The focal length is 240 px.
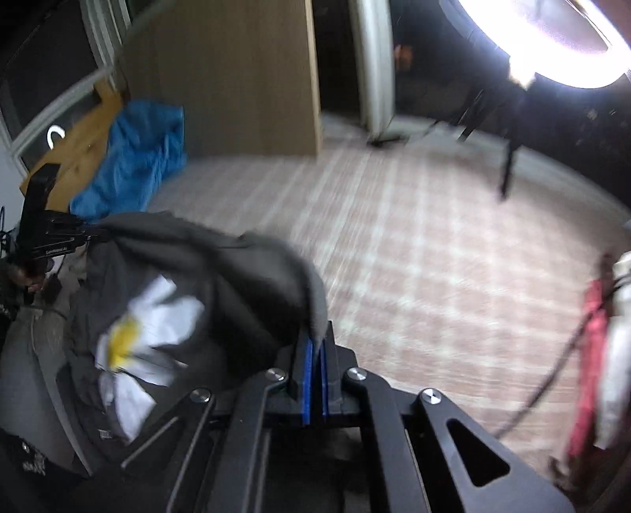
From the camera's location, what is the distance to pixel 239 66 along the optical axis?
1.003 ft

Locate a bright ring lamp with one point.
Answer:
(552,43)

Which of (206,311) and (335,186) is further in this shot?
(335,186)

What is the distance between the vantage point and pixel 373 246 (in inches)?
11.18

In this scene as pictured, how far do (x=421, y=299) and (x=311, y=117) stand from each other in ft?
1.062

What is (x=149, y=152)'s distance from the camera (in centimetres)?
47.8

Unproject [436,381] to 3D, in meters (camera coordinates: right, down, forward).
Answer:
(0.113, 0.110, 0.186)

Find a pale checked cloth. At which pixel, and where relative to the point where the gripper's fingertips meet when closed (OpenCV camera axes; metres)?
[414, 256], offset (0.114, -0.044, 0.137)

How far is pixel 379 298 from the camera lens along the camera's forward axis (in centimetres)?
24.6

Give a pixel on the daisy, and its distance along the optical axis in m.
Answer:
(138,339), 0.165 m

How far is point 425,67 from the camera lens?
1.058 feet

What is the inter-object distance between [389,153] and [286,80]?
22.4 centimetres

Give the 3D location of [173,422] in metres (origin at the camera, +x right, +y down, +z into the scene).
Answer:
(-0.040, 0.045, 0.049)

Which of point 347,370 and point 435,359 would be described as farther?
point 435,359

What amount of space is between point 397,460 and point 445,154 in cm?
48.4

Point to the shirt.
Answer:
(205, 261)

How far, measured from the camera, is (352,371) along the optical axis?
0.255ft

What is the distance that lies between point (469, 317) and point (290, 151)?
1.300ft

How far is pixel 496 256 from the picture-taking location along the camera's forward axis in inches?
9.72

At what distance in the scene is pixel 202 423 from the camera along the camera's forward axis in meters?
0.051
